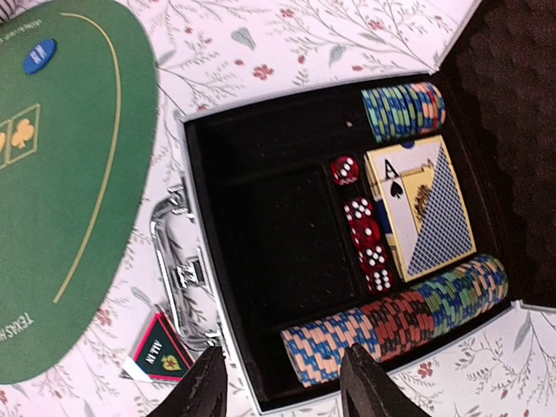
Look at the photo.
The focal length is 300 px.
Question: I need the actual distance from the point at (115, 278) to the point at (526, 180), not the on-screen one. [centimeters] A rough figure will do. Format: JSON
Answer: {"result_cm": 30}

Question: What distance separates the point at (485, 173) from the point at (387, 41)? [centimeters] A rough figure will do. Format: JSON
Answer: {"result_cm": 16}

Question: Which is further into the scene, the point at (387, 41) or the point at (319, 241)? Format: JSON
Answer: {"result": "point at (387, 41)"}

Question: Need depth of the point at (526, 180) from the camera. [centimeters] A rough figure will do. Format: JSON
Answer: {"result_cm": 15}

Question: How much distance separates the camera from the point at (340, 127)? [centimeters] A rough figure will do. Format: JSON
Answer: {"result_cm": 21}

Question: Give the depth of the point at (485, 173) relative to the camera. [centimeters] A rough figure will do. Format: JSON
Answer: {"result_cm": 18}

